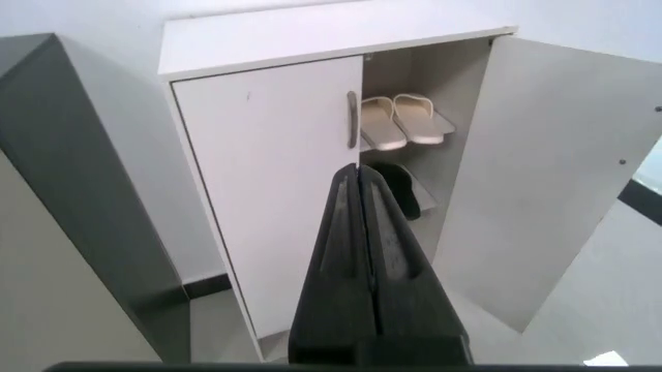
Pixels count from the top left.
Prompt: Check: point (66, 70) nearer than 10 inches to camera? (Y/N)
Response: N

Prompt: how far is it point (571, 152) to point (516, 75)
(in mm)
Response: roughly 136 millimeters

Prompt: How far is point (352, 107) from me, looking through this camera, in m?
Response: roughly 0.468 meters

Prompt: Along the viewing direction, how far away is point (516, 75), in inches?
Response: roughly 19.7 inches

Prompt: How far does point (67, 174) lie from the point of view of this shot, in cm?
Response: roughly 48.3 centimeters

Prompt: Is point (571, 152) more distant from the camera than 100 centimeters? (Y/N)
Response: N

